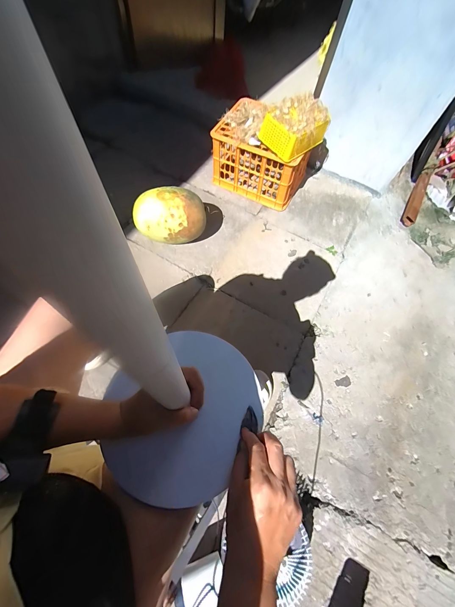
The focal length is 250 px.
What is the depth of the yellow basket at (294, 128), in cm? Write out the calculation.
Edges: (263, 144), (324, 105)
Actual size ≈ 34.0 cm
Apparent size = √((324 - 263)² + (144 - 105)²) = 72 px
Depth = focal length · actual size / apparent size = 250 · 34.0 / 72 = 118.1 cm
